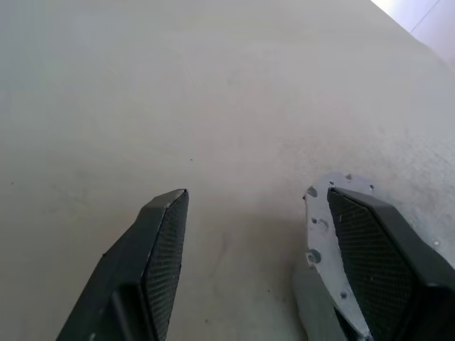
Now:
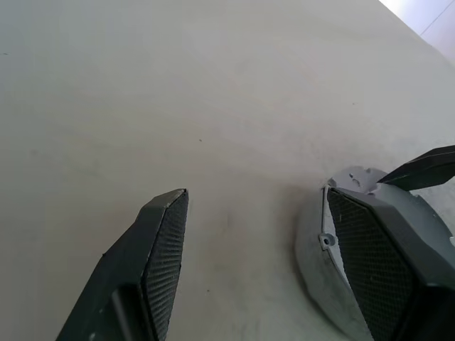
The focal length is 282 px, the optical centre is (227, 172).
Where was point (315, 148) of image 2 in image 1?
[311, 157]
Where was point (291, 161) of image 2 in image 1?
[287, 171]
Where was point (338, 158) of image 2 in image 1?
[335, 165]
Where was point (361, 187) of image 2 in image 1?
hidden
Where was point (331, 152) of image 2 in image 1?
[328, 160]
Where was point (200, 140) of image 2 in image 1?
[195, 153]
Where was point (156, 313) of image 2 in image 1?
on the gripper
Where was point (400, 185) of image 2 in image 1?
moved
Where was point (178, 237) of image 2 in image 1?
on the gripper
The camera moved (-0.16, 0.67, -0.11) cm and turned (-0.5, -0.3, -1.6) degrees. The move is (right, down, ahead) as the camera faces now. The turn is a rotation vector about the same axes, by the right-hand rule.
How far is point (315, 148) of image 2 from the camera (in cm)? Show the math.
Same point in image 1: (311, 157)
Lens distortion: small
Without the rotation = (311, 157) rotated by (0.5, 0.3, 1.6) degrees = (313, 157)
Disparity in y = 157 - 148 = 9 px, too small to triangulate
Depth by eye ≈ 22.5 cm
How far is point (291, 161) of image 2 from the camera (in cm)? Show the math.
Same point in image 1: (287, 171)
Lens distortion: small
Without the rotation = (287, 171) rotated by (0.5, 0.3, 1.6) degrees = (289, 170)
Disparity in y = 170 - 161 = 9 px, too small to triangulate
Depth by eye ≈ 20.8 cm
